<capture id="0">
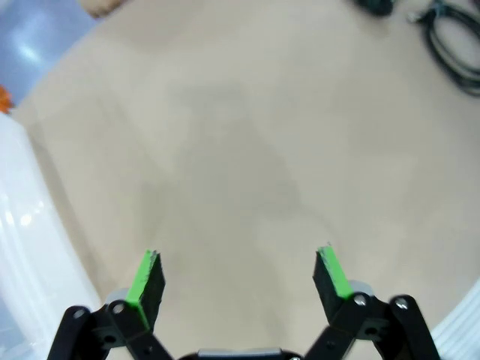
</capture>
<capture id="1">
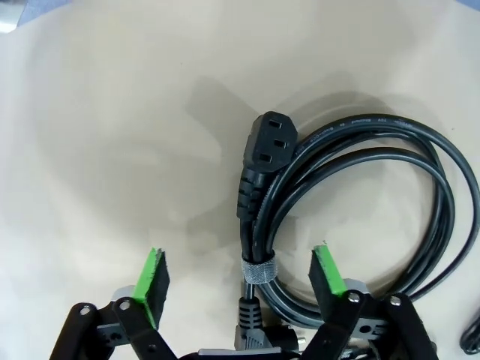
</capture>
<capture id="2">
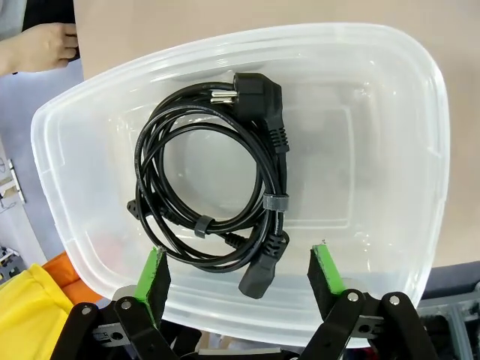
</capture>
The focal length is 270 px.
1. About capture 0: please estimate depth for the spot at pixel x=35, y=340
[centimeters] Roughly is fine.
I'd say 26 centimeters.
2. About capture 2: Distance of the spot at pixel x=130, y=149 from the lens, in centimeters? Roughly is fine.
31 centimeters.
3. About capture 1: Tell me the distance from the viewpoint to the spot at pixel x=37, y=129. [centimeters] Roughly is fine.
Around 14 centimeters.
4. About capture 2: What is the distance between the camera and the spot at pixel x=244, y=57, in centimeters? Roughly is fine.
Close to 15 centimeters.
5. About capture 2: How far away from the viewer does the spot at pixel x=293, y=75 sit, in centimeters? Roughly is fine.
I'd say 23 centimeters.
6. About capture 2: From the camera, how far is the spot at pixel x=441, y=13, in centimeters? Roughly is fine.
The spot at pixel x=441, y=13 sits about 16 centimeters away.
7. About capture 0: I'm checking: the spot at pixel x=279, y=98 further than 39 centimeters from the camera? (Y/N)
N
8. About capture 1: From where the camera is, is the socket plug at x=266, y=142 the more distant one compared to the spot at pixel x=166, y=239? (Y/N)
N
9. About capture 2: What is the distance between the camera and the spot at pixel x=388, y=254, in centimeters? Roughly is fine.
I'd say 25 centimeters.
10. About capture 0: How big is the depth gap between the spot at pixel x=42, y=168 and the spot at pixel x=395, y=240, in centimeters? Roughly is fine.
The gap is 4 centimeters.
